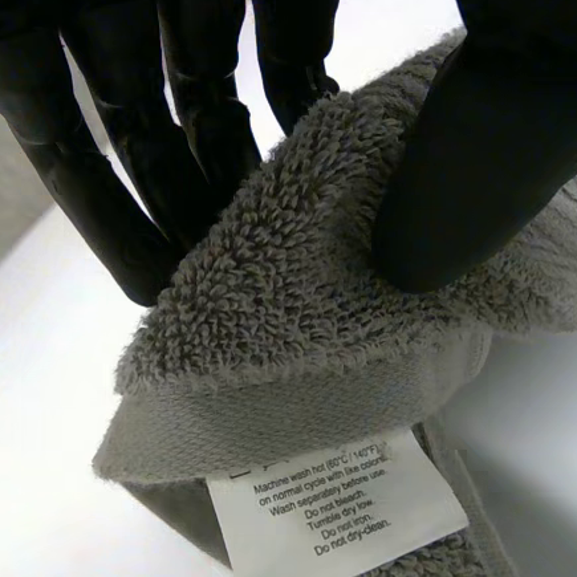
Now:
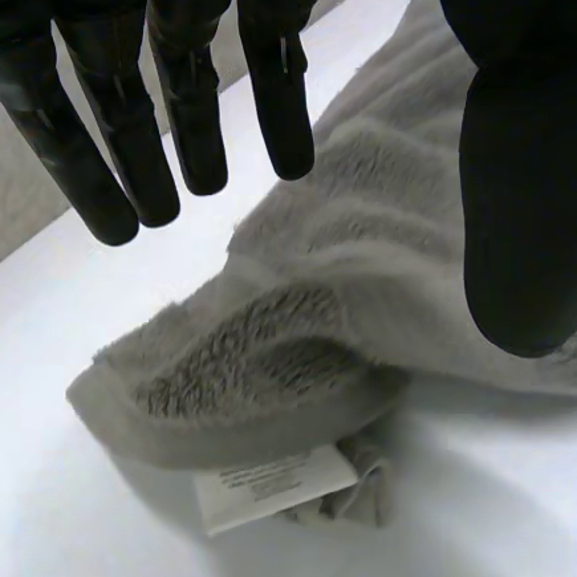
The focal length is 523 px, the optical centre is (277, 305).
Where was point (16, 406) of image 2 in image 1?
[94, 340]
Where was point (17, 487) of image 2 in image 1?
[113, 403]
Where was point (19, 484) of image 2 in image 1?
[113, 401]
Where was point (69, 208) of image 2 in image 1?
hidden
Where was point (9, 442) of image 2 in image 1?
[96, 369]
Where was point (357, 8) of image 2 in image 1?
out of view
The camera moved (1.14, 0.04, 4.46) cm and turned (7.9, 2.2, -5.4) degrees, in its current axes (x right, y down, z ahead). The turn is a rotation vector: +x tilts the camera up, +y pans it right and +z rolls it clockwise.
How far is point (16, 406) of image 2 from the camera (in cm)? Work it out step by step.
Same point in image 1: (94, 340)
Lens distortion: small
Without the rotation = (94, 340) rotated by (-7.9, -2.2, 5.4) degrees = (62, 395)
Disparity in x = 62 - 16 = 46 px
Pixels from centre = 62 - 277 = -215 px
Depth = (focal length * move right - pixels from centre * move ahead) / disparity = (523 * 1.14 - (-215) * 4.46) / 46 = (596.22 - (-958.9)) / 46 = 1555.12 / 46 = 33.8 cm
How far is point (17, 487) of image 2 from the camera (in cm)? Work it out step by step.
Same point in image 1: (113, 403)
Lens distortion: small
Without the rotation = (113, 403) rotated by (-7.9, -2.2, 5.4) degrees = (72, 464)
Disparity in x = 72 - 17 = 55 px
Pixels from centre = 72 - 277 = -205 px
Depth = (focal length * move right - pixels from centre * move ahead) / disparity = (523 * 1.14 - (-205) * 4.46) / 55 = (596.22 - (-914.3)) / 55 = 1510.52 / 55 = 27.5 cm
